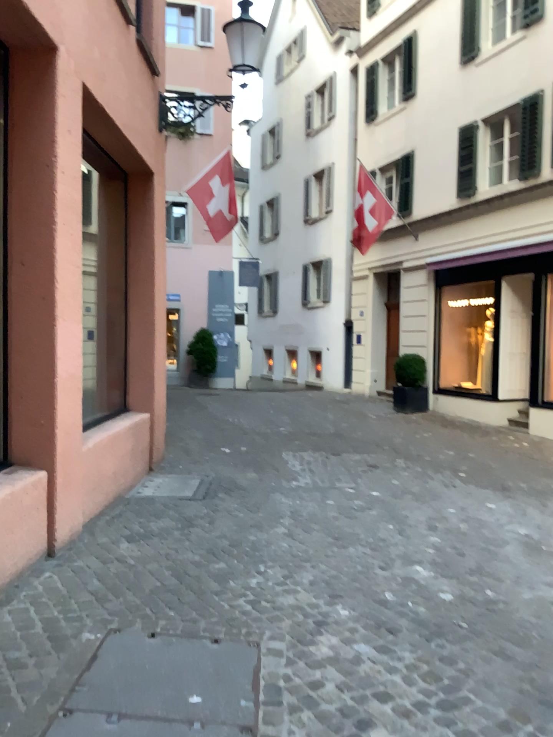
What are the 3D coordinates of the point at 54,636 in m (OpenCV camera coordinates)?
(-0.98, 1.22, 2.73)

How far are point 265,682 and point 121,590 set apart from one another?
1.13 metres

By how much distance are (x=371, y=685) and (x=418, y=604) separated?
968 millimetres

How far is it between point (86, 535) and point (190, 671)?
1869 mm

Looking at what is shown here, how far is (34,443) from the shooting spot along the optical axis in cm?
388

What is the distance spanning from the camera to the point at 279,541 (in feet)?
14.2

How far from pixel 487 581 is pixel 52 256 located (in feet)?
11.3

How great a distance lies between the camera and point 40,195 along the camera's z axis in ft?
12.6

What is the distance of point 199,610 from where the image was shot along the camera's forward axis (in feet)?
10.3

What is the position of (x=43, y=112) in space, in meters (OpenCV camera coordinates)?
(-1.44, -1.55, 3.83)

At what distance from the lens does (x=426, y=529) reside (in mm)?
4859

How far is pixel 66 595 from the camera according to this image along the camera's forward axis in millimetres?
3164

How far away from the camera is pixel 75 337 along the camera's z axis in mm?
4199

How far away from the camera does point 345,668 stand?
2672 millimetres

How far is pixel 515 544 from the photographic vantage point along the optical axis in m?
4.74

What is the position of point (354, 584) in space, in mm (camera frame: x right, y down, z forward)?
(468, 1330, 3650)
